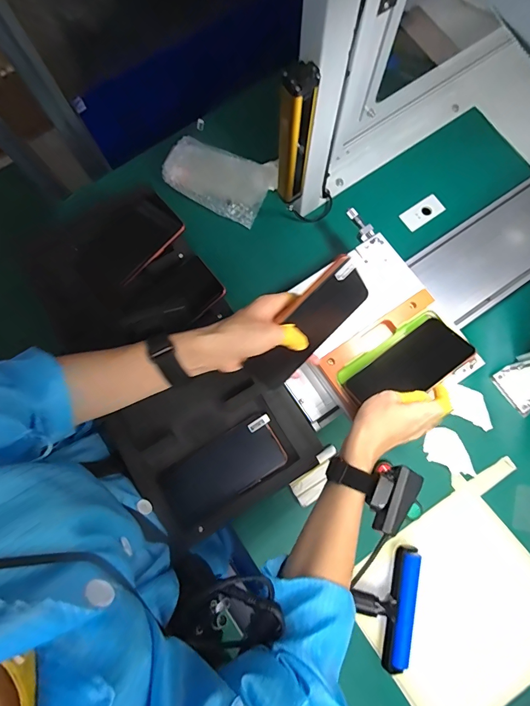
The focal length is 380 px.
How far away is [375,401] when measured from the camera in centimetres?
42.7

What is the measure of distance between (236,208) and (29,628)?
0.62 meters

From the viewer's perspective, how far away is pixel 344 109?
0.53m

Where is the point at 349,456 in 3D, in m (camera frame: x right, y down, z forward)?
(0.088, 0.108, 0.400)

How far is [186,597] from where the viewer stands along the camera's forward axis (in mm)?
430

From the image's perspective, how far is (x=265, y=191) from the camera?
680mm

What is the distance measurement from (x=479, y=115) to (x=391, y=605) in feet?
2.70

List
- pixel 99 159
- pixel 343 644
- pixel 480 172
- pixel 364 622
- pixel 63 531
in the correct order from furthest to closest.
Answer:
pixel 99 159, pixel 480 172, pixel 364 622, pixel 343 644, pixel 63 531

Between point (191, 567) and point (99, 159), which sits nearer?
point (191, 567)

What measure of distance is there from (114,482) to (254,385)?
0.21 metres

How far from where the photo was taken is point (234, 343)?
14.76 inches

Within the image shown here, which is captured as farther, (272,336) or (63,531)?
(272,336)

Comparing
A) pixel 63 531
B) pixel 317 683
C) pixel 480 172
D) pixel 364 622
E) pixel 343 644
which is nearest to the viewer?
pixel 63 531

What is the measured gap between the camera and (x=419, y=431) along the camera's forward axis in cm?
42.9

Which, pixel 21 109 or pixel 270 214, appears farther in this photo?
pixel 21 109

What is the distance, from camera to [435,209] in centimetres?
67.9

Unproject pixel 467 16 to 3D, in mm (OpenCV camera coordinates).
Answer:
(403, -669, 757)

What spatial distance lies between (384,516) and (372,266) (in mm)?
337

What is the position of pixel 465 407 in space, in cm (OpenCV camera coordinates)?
(31.9, 8.7, 60.7)

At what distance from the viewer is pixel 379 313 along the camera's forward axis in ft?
1.72

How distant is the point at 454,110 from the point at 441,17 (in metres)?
0.22

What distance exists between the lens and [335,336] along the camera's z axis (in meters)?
0.52

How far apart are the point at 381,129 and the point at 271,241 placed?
26.3cm
